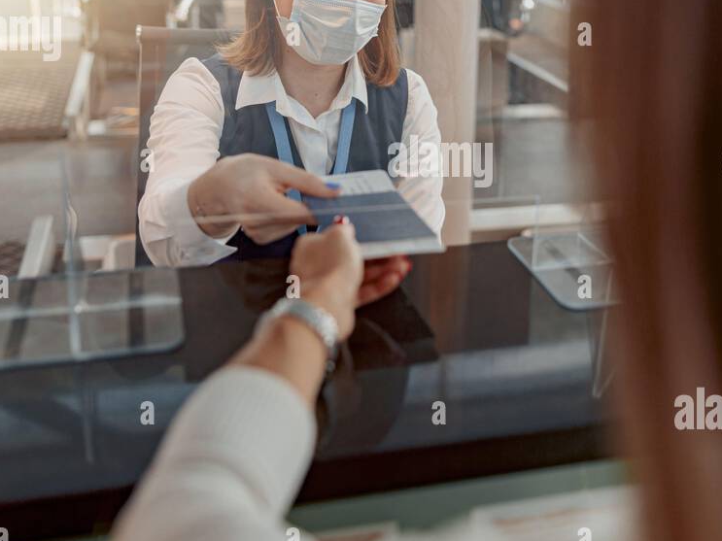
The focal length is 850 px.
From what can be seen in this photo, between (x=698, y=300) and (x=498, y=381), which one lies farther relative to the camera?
(x=498, y=381)

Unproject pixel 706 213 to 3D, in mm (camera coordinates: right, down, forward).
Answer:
(221, -36, 523)

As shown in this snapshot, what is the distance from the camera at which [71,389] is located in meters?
1.15

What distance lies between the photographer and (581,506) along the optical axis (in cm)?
112

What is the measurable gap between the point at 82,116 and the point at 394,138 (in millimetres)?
457

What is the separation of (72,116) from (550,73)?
70 cm

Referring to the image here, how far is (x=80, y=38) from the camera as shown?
1.21m

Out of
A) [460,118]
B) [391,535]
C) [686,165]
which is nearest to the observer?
[686,165]

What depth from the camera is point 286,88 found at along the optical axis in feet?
3.96

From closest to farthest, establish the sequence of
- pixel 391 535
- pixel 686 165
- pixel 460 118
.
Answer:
pixel 686 165
pixel 391 535
pixel 460 118

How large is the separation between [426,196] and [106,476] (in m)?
0.59

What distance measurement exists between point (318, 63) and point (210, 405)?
0.70 m

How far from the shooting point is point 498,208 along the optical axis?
1.46 m

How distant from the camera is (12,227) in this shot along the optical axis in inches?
50.0

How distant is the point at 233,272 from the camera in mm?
1225

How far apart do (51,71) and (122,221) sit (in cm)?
24

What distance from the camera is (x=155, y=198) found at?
4.09 feet

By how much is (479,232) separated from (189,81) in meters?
0.53

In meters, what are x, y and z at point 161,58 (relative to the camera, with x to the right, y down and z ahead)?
(-0.29, -0.31, 1.23)

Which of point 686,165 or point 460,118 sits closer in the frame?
point 686,165

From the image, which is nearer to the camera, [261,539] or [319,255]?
[261,539]

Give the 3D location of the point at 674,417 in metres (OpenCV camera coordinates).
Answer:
(0.20, 0.10, 0.54)

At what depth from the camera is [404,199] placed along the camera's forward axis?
1242 millimetres
